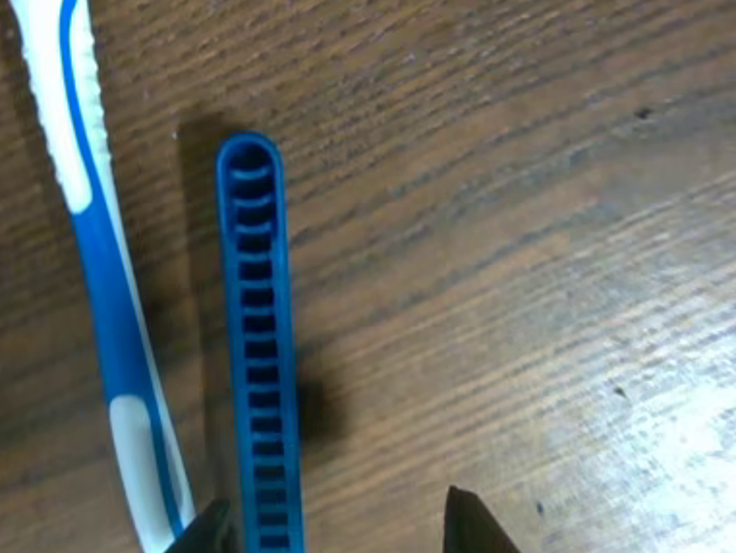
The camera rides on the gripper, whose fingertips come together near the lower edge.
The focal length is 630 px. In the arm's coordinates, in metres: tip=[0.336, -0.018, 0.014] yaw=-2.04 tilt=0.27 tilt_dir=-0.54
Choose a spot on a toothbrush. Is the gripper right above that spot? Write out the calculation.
Toothbrush: pixel (140, 447)
Going straight down, the gripper lands at: (314, 463)
Offset right in the picture: about -0.030 m
Offset up in the picture: about 0.007 m
Picture right, in the arm's axes = (cos(yaw), sin(yaw)) = (cos(-2.04), sin(-2.04)) = (-0.452, -0.892)
Picture up, in the arm's axes = (-sin(yaw), cos(yaw)) = (0.892, -0.452)
Move = offset right * picture right + offset up * picture up = -0.030 * (-0.452, -0.892) + 0.007 * (0.892, -0.452) = (0.020, 0.024) m
Target = tip + move = (0.336, -0.018) + (0.020, 0.024) = (0.356, 0.006) m
Length of the move = sqrt(0.020^2 + 0.024^2) = 0.031 m
Lined up (within 0.02 m)? 0.031 >= 0.02, so no
